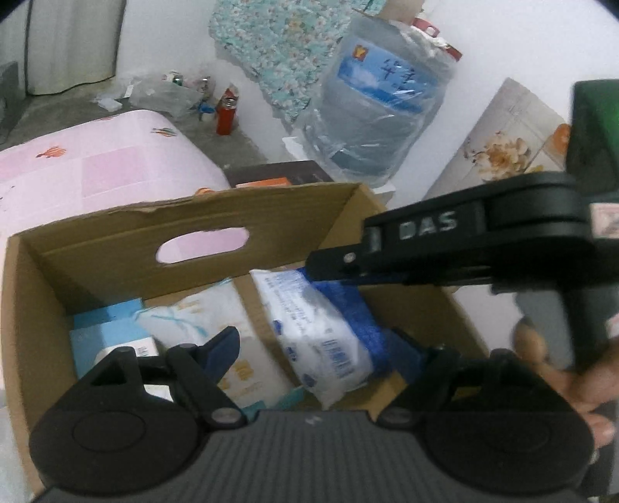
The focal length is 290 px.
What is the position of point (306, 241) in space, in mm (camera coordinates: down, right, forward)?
(-22, -7, 284)

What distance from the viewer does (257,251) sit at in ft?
0.837

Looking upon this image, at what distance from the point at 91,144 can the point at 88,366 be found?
36.2 cm

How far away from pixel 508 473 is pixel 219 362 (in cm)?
10.9

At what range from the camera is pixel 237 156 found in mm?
1307

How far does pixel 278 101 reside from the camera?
3.498 ft

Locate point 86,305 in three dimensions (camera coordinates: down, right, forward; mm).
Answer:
(34, -183, 179)

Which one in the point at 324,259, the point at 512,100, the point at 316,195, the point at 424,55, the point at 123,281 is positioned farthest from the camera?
the point at 424,55

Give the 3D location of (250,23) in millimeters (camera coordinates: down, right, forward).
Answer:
(-1158, -304, 1010)

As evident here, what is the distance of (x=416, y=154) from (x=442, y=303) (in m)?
0.644

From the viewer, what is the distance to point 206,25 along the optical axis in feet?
4.184

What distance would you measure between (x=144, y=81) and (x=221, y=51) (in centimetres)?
52.0

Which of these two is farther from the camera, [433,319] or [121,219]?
[433,319]

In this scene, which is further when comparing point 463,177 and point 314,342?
point 463,177

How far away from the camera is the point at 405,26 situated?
39.0 cm

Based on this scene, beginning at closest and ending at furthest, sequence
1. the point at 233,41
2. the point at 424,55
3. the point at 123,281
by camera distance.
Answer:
the point at 123,281, the point at 424,55, the point at 233,41

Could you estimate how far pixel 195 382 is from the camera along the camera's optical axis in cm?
7.3

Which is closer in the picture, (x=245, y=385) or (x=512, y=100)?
(x=245, y=385)

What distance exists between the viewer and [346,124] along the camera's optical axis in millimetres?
581

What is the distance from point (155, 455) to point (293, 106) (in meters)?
1.170

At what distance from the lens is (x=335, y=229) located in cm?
27.9

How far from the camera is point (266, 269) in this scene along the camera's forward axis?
11.25 inches

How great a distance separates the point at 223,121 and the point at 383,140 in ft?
3.557
